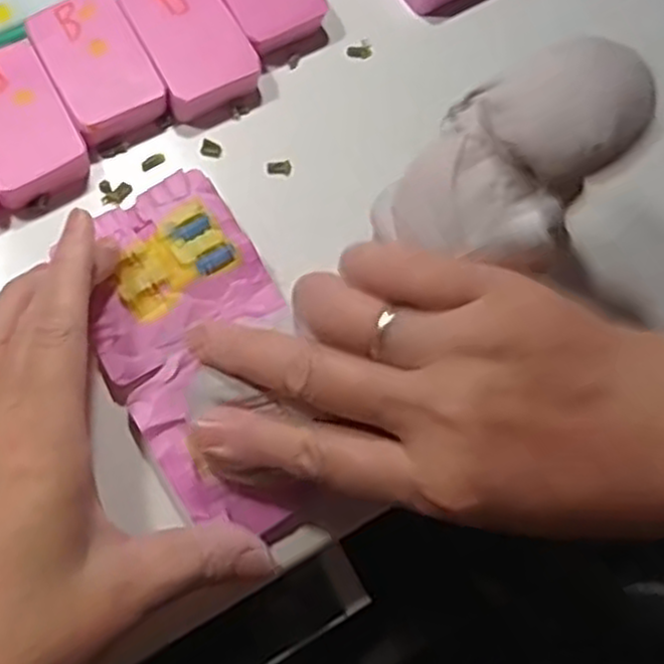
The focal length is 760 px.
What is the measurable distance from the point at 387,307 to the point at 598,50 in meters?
0.099

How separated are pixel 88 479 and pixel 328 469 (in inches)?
3.07

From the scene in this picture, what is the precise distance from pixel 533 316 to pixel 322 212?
127mm

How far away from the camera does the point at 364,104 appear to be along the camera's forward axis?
1.205 feet

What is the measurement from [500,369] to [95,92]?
7.95 inches

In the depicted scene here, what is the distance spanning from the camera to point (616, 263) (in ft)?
1.224

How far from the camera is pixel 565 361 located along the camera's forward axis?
24.8cm

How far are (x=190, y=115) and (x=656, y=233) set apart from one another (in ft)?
0.702

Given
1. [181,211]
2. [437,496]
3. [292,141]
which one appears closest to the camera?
[437,496]

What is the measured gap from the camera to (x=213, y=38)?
0.335 metres

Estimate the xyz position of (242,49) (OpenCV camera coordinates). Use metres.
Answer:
(-0.039, -0.130, 0.337)

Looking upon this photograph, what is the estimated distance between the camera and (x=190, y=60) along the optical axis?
1.085 feet

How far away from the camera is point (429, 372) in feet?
0.804

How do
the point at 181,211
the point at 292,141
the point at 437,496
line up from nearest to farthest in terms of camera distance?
the point at 437,496 < the point at 181,211 < the point at 292,141

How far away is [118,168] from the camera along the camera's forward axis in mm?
334

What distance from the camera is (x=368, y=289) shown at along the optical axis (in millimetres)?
252

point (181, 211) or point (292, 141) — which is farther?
point (292, 141)

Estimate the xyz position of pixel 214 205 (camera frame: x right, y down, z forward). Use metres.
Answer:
(-0.049, -0.053, 0.322)

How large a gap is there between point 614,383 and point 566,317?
21 millimetres

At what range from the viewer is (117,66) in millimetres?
322

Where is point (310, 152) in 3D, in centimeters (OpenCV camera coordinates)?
(-0.9, -8.4, 35.5)

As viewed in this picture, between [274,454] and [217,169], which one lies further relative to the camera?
[217,169]

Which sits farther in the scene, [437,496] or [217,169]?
[217,169]
